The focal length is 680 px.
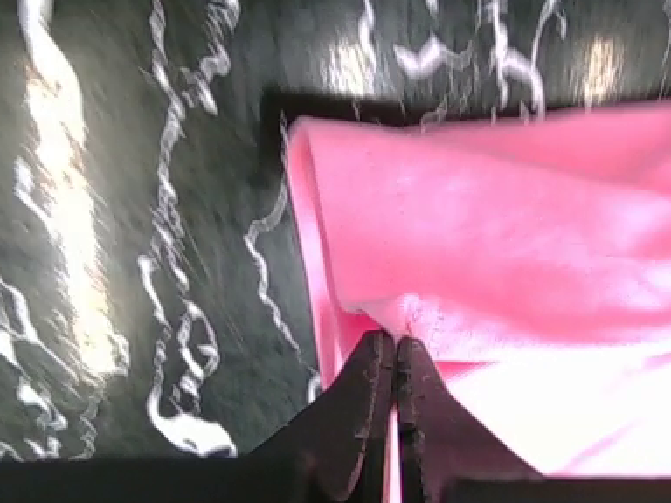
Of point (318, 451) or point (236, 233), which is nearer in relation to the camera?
point (318, 451)

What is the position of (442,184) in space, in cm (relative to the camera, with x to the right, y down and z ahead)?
(3.5, -2.2, 21.9)

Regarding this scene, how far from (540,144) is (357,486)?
0.183 meters

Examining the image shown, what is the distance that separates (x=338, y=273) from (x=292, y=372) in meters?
0.052

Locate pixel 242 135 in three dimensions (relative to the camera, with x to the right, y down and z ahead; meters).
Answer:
(-0.028, -0.035, 0.212)

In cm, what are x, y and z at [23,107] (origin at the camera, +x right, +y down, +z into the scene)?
(-8.6, -4.0, 20.0)

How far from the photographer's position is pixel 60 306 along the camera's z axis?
0.222 metres

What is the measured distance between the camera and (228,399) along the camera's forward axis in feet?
0.803

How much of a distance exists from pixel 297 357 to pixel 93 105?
0.344ft

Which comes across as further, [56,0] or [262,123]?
[262,123]

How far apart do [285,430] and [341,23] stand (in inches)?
5.73

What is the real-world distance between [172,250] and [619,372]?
178mm

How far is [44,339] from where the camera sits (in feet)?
0.739

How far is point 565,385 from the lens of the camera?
0.260 m

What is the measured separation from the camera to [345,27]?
20.5cm

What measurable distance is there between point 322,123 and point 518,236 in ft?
0.249

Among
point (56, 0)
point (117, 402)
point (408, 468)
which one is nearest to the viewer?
point (408, 468)

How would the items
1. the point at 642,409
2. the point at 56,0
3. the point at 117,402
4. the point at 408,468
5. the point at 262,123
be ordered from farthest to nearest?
the point at 642,409 > the point at 117,402 > the point at 262,123 > the point at 56,0 > the point at 408,468

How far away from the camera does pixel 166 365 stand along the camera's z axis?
236 millimetres

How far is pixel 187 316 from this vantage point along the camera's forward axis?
9.09 inches

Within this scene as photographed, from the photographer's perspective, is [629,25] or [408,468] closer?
[408,468]

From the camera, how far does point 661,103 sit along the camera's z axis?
0.232 meters

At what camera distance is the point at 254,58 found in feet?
0.671
